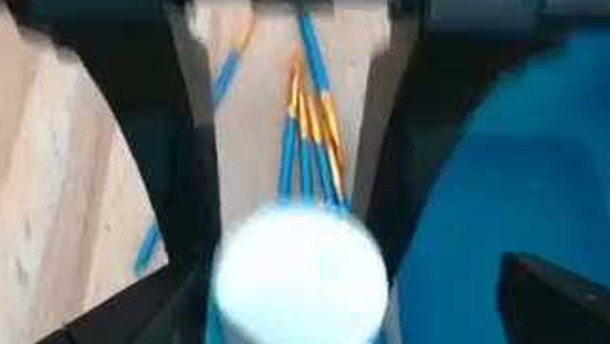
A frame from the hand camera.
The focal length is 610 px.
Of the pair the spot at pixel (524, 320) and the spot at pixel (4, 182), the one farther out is the spot at pixel (4, 182).
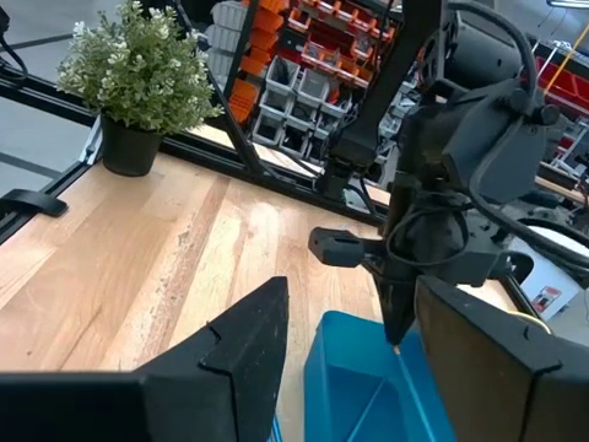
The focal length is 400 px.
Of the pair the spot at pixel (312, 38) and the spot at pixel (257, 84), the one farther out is the spot at pixel (257, 84).
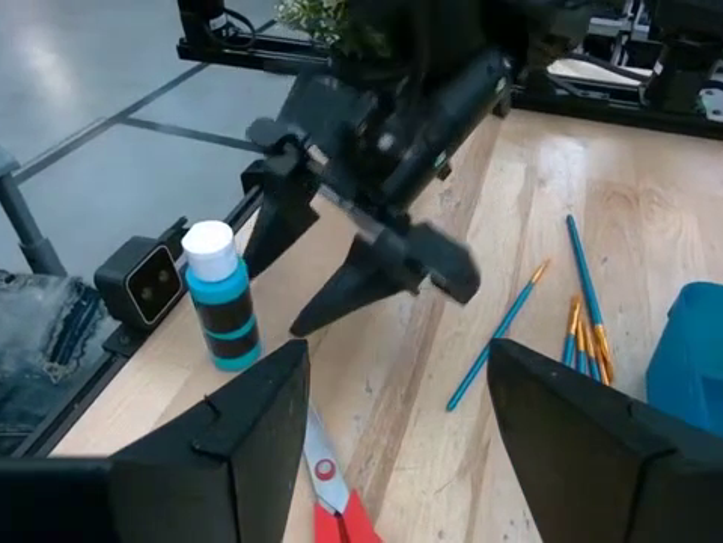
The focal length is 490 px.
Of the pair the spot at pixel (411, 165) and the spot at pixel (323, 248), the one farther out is the spot at pixel (323, 248).
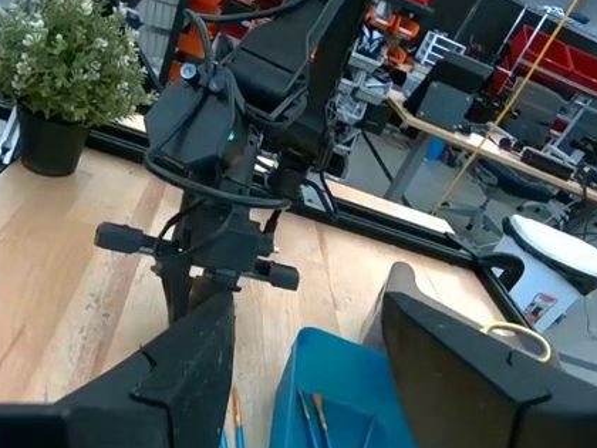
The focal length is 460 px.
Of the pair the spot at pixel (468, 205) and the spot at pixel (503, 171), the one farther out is the spot at pixel (468, 205).
